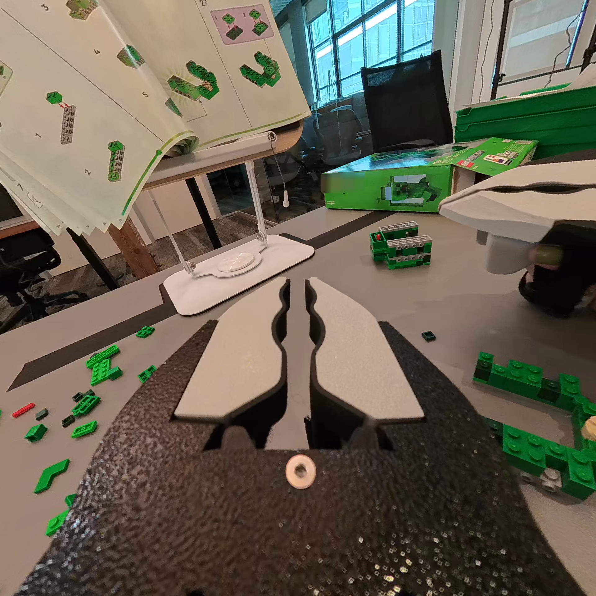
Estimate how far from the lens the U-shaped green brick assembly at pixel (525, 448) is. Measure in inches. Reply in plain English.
The U-shaped green brick assembly at pixel (525, 448) sits about 4.9 inches away.
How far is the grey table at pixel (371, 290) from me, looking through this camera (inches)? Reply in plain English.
Maybe 11.4 inches.
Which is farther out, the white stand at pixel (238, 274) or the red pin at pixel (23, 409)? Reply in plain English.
The white stand sits farther back.
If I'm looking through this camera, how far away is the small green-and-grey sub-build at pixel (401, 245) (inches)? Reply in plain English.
Around 11.7 inches.
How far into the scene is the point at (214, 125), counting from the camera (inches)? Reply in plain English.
Close to 12.0 inches.
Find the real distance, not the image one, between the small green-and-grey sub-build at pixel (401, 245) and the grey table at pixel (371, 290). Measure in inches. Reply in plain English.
Roughly 2.6 inches in a straight line.
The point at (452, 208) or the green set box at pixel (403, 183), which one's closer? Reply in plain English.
It's the point at (452, 208).
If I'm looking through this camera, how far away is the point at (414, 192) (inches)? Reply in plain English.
About 17.2 inches.
